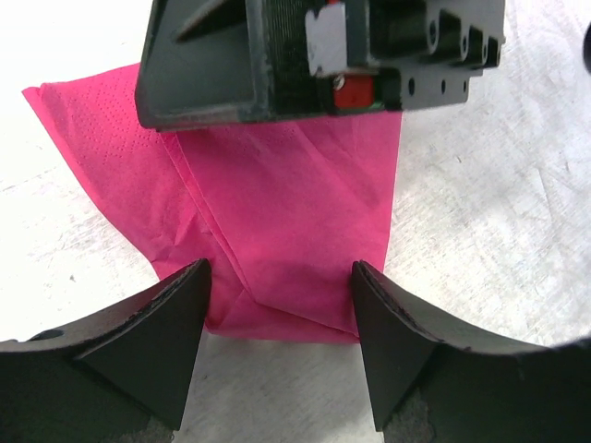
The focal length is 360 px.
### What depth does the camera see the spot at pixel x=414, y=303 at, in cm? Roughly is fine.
10 cm

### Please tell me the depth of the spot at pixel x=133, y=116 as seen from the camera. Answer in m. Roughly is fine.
0.14 m

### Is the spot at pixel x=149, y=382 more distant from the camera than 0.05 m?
Yes

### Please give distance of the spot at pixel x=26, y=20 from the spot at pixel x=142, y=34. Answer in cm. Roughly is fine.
5 cm

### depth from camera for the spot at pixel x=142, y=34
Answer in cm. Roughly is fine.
17 cm

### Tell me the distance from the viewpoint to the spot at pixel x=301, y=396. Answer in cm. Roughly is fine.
15 cm

